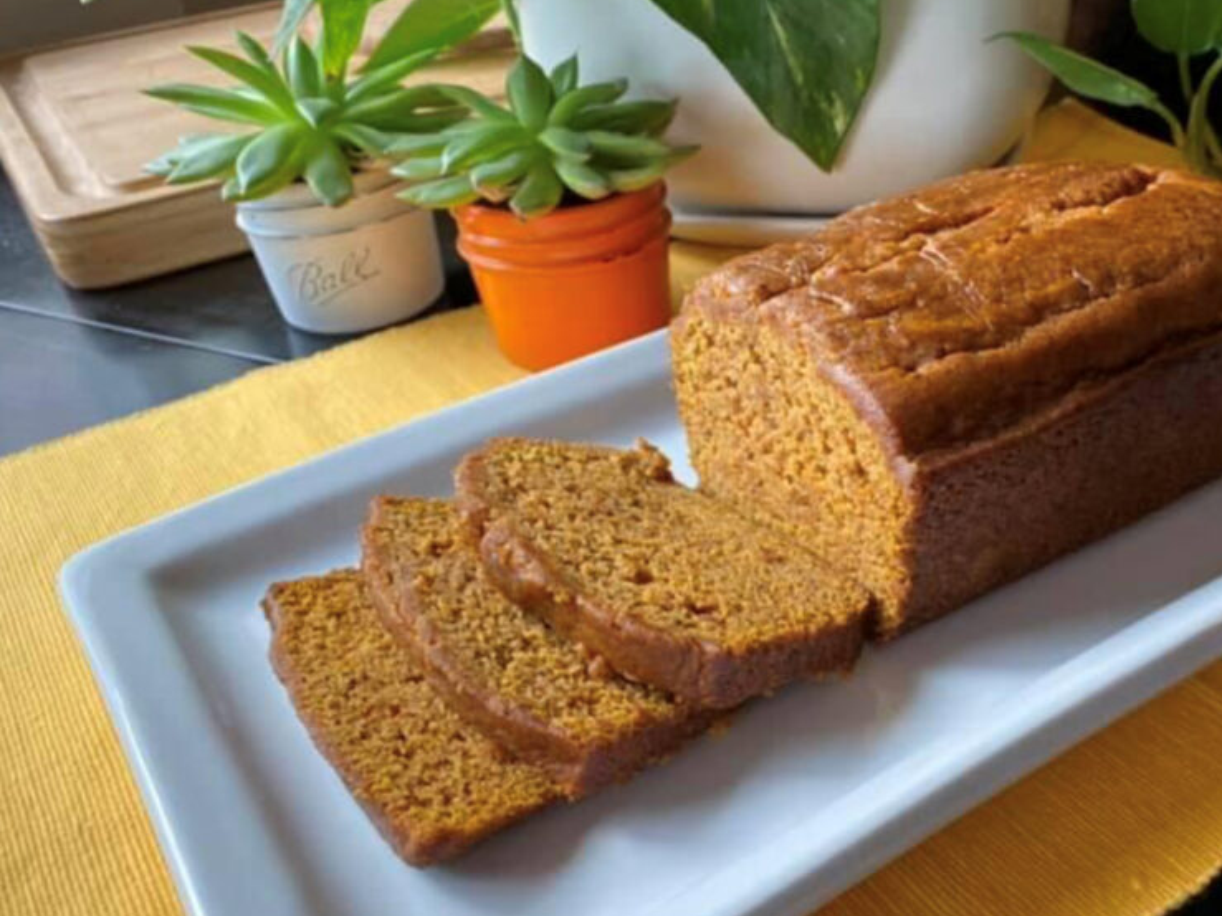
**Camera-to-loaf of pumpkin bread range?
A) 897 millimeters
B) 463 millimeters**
B

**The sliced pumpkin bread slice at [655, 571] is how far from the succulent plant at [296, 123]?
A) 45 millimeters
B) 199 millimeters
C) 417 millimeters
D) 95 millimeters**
B

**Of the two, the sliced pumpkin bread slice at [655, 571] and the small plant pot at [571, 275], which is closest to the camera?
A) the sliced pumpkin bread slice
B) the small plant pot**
A

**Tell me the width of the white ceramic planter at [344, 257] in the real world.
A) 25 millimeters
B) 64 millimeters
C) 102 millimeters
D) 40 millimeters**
B

